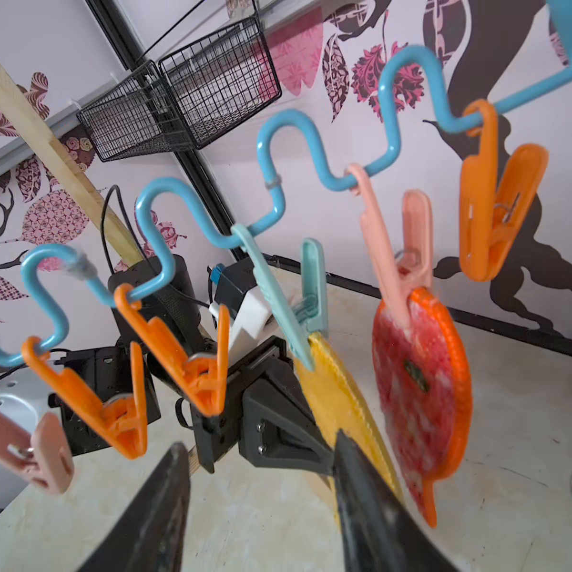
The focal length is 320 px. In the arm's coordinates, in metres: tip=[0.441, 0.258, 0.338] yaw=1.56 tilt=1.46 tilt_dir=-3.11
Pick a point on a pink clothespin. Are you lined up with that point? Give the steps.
Pink clothespin: pixel (403, 272)
Spot straight below the gripper: below the image
Offset right in the image ≈ 0.064 m
Offset up in the image ≈ 0.071 m
Image right, in the arm's axes = (cos(yaw), sin(yaw)) = (cos(1.56), sin(1.56)) = (0.011, 1.000)
Image up, in the arm's axes = (-sin(yaw), cos(yaw)) = (-1.000, 0.011)
Move = offset right · image right + offset up · image up = 0.064 · (0.011, 1.000) + 0.071 · (-1.000, 0.011) = (-0.070, 0.065) m
Goal = tip + move = (0.441, 0.258) + (-0.070, 0.065) = (0.371, 0.323) m
Distance to move = √((-0.070)² + 0.065²) = 0.096 m
Lined up (within 0.02 m)? 0.096 ≥ 0.02, so no
